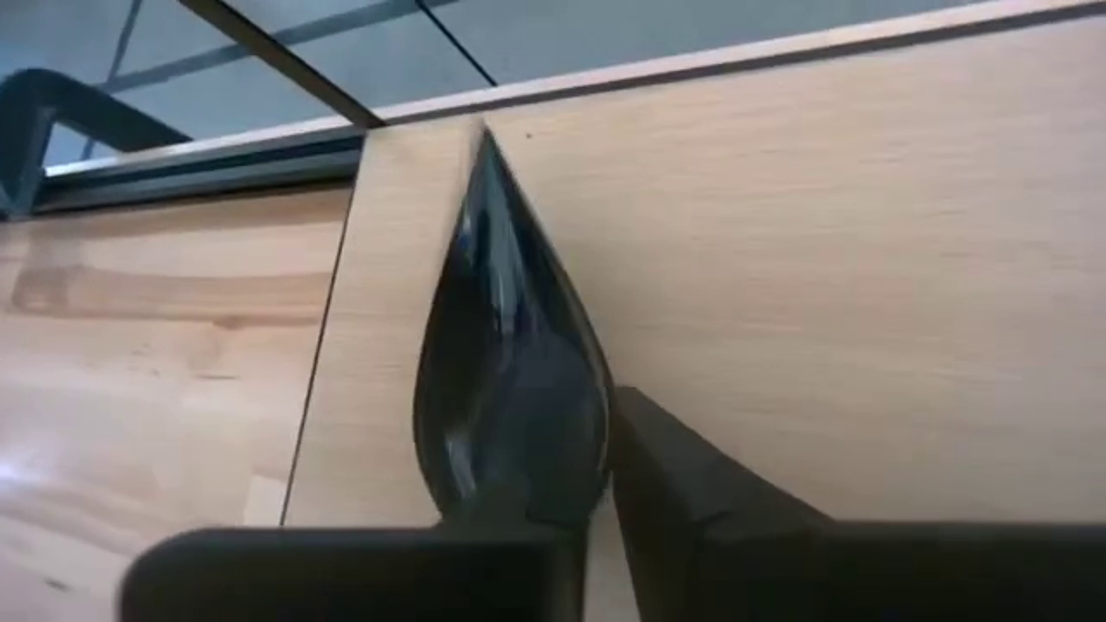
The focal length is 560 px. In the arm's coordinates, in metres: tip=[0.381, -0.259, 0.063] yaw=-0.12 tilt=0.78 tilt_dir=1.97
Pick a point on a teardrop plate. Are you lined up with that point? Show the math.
Teardrop plate: pixel (510, 372)
Going straight down, the gripper lands at: (643, 423)
Offset right in the image ≈ -0.025 m
Offset up in the image ≈ 0.011 m
Image right, in the arm's axes = (cos(yaw), sin(yaw)) = (cos(-0.12), sin(-0.12)) = (0.993, -0.120)
Image up, in the arm's axes = (-sin(yaw), cos(yaw)) = (0.120, 0.993)
Move = offset right × image right + offset up × image up = -0.025 × (0.993, -0.120) + 0.011 × (0.120, 0.993) = (-0.024, 0.014) m
New position = tip + move = (0.381, -0.259) + (-0.024, 0.014) = (0.357, -0.245) m
Distance to move = √((-0.024)² + 0.014²) = 0.028 m
Lined up (within 0.02 m)? 0.028 ≥ 0.02, so no
